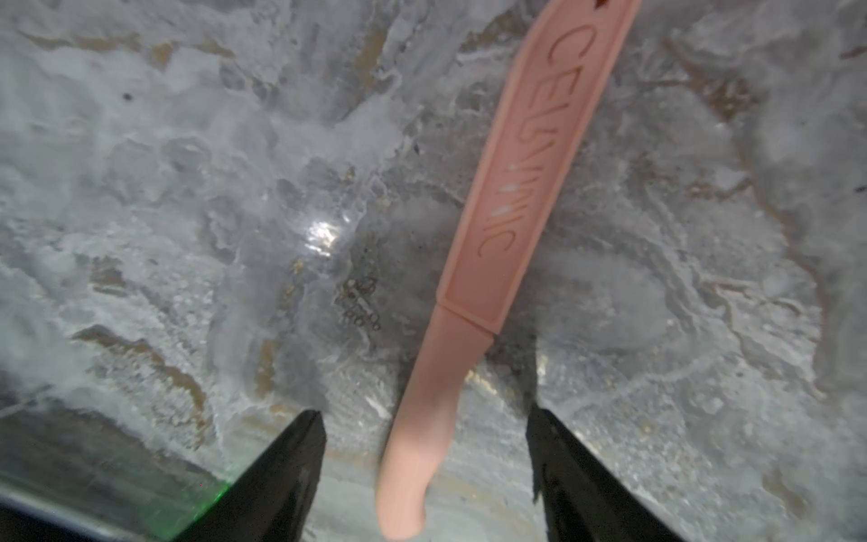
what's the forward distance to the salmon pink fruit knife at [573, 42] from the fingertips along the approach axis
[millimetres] 13 millimetres
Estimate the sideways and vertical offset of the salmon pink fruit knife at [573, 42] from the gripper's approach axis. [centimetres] 3.1 centimetres to the right and 9.7 centimetres up
